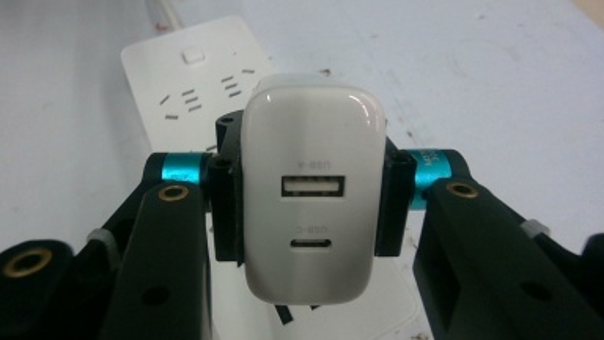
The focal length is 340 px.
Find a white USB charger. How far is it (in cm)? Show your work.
Location: (313, 197)
Edge pixels: (313, 85), (313, 304)
Span in pixels = 304 - 85 = 219 px
Real span ~ 5.3 cm
Distance from the camera = focal length * real span / span in pixels = 340 * 5.3 / 219 = 8.2 cm
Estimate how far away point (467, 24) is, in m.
0.286
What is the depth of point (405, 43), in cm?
27.3
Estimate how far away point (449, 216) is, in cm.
6.5
